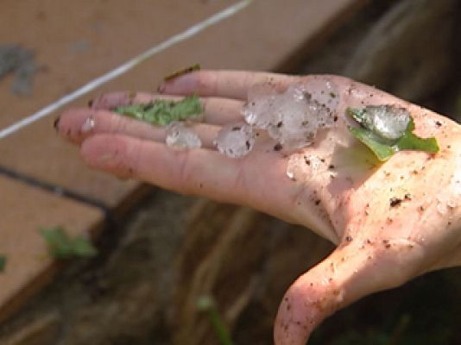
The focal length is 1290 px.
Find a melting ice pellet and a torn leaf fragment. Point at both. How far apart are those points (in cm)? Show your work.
Melting ice pellet: pixel (235, 140), depth ≈ 56.9 cm
Torn leaf fragment: pixel (388, 131), depth ≈ 55.3 cm
Gap in the image plane ≈ 6.6 cm
Depth gap = 56.9 - 55.3 = 1.6 cm
Straight-line distance = √(gap in the image plane² + depth gap²) = √(6.6² + 1.6²) = 6.8 cm
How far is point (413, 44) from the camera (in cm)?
81.9
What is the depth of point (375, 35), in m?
0.78
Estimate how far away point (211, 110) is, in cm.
60.8
